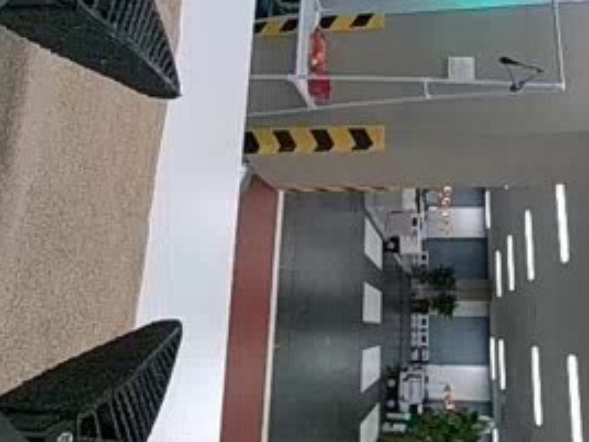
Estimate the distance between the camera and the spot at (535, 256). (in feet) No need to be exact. 24 feet.
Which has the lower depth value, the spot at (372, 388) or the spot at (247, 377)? The spot at (247, 377).
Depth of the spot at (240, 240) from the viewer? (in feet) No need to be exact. 9 feet.
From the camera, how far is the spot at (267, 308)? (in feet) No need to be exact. 10 feet.
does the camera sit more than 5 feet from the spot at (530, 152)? Yes.
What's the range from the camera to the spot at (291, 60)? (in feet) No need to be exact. 8 feet.
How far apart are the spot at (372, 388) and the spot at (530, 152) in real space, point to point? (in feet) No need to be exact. 18 feet.
